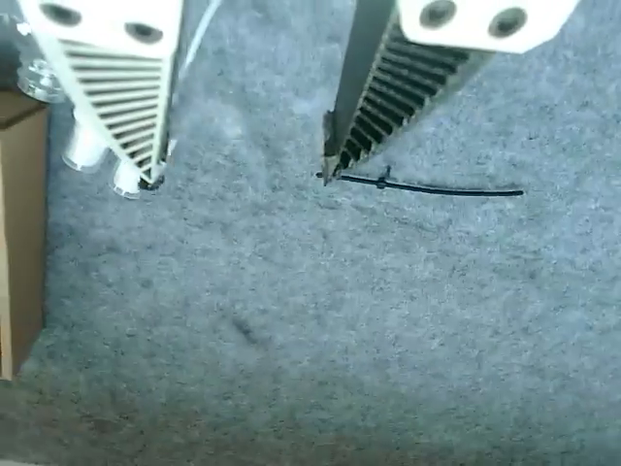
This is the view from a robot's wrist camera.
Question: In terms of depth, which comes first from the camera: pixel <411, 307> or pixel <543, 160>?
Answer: pixel <543, 160>

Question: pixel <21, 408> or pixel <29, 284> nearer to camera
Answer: pixel <29, 284>

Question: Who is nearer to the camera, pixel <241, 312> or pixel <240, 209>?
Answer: pixel <240, 209>

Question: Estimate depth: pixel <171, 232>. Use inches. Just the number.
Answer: 9.6

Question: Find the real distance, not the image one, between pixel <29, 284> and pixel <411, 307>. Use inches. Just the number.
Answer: 8.6

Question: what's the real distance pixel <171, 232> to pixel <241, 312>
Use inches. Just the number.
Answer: 2.6

